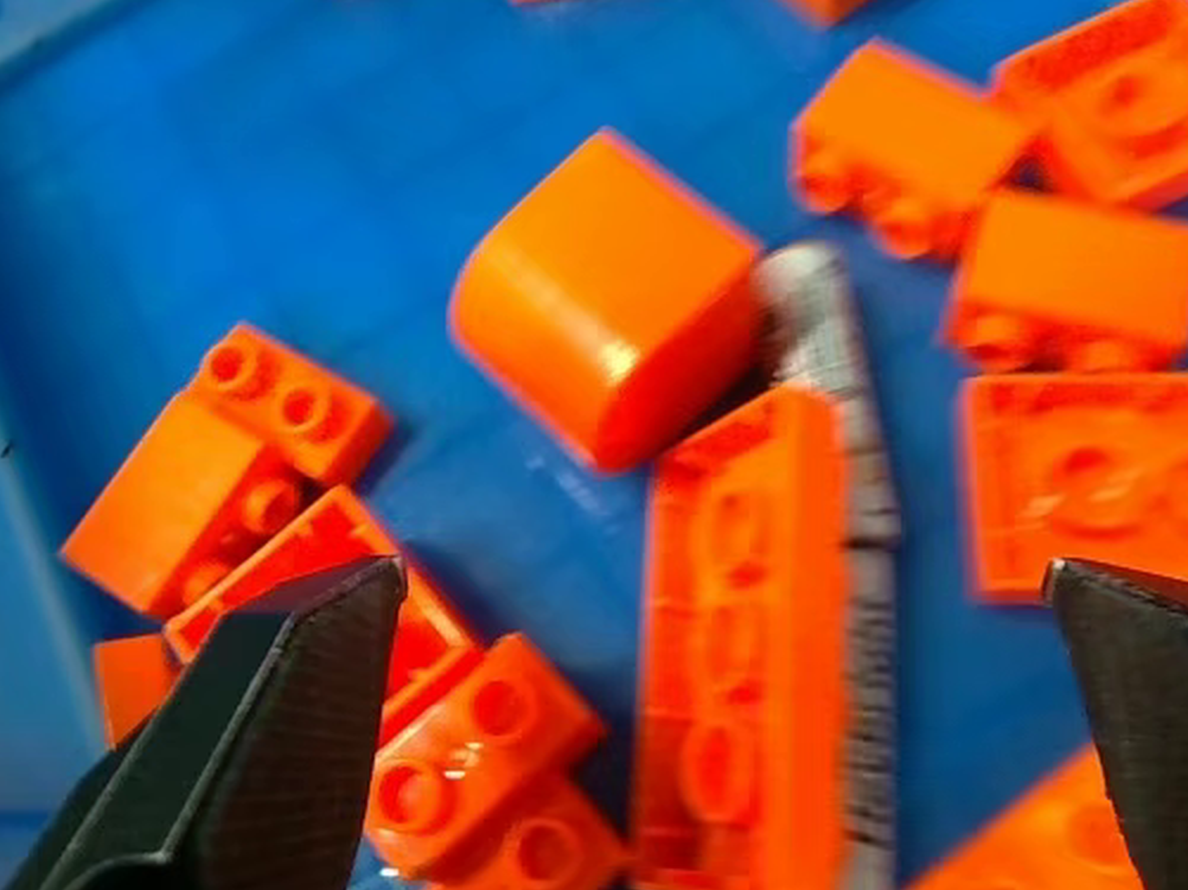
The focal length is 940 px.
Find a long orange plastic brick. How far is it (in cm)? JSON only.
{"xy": [750, 658], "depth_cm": 11.9}
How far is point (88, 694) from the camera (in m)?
0.15
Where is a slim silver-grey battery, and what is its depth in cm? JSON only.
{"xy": [857, 561], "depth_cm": 12.5}
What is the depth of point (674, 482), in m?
0.14
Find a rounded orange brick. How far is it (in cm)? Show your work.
Position in the image: (605, 297)
Edges: (512, 210), (715, 392)
Size in pixels = √((715 − 512)² + (392 − 210)²) = 273 px
Real size ≈ 4.0 cm
Distance from the camera = focal length × real size / size in pixels = 940 × 4.0 / 273 = 13.8 cm
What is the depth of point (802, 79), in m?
0.17
